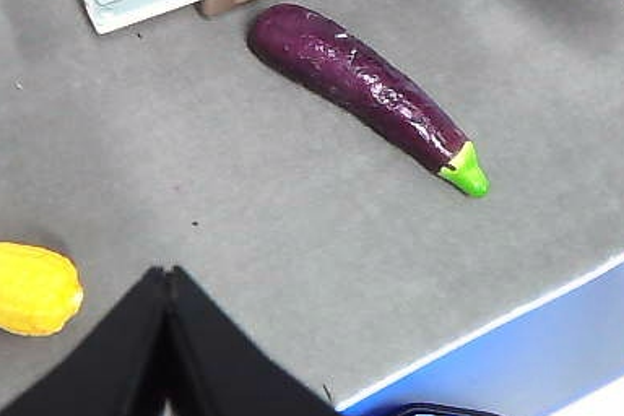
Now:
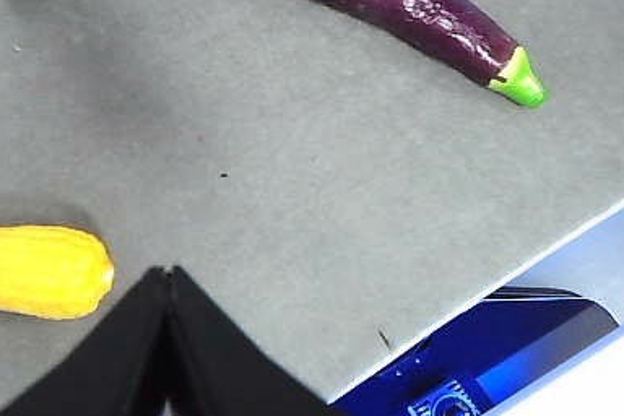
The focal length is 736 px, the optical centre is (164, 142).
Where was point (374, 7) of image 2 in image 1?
[345, 90]
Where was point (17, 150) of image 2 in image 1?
[5, 176]
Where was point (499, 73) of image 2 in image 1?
[449, 162]
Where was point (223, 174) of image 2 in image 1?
[194, 223]
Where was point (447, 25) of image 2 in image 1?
[407, 113]
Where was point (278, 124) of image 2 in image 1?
[249, 183]
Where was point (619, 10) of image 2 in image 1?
[558, 124]
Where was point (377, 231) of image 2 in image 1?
[330, 291]
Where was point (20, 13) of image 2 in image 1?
[26, 56]
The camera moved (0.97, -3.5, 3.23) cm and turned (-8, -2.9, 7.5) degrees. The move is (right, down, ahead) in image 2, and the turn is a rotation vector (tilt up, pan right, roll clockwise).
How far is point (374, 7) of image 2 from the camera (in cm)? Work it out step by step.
In image 1: (345, 90)
Lens distortion: small
Corrected for the turn = (345, 90) rotated by (8, 2.9, -7.5) degrees = (374, -43)
Disparity in y = -43 - 7 = -50 px
Pixels from centre = -43 - 142 = -185 px
Depth = (focal length · move down - pixels from centre · move ahead) / disparity = (736 · (-3.5) - (-185) · 3.23) / (-50) = (-2576 - (-597.55)) / (-50) = -1978.45 / (-50) = 39.6 cm
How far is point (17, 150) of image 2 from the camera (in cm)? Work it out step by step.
In image 1: (5, 176)
Lens distortion: small
Corrected for the turn = (5, 176) rotated by (8, 2.9, -7.5) degrees = (42, 91)
Disparity in y = 91 - 150 = -59 px
Pixels from centre = 91 - 142 = -51 px
Depth = (focal length · move down - pixels from centre · move ahead) / disparity = (736 · (-3.5) - (-51) · 3.23) / (-59) = (-2576 - (-164.73)) / (-59) = -2411.27 / (-59) = 40.9 cm
